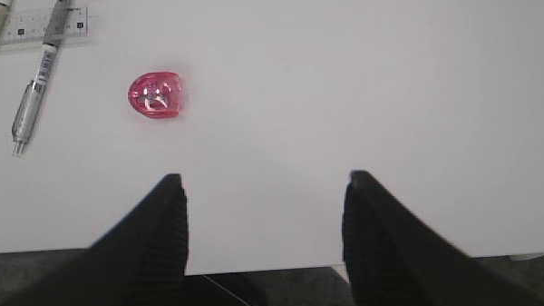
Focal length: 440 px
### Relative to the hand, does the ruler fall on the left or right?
left

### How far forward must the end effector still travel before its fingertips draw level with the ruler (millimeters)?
276 mm

